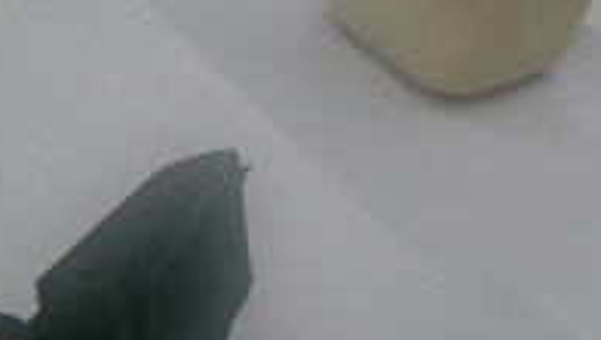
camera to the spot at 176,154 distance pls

Approx. 0.199 metres

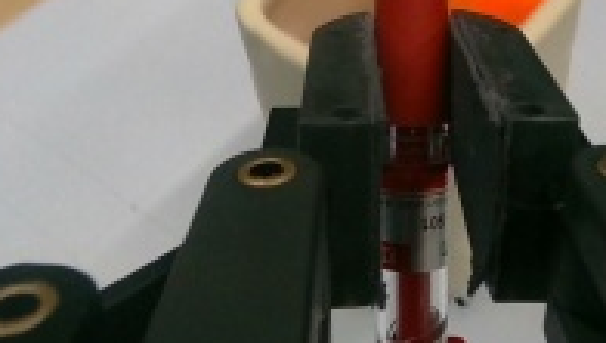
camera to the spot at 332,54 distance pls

Approx. 0.099 metres

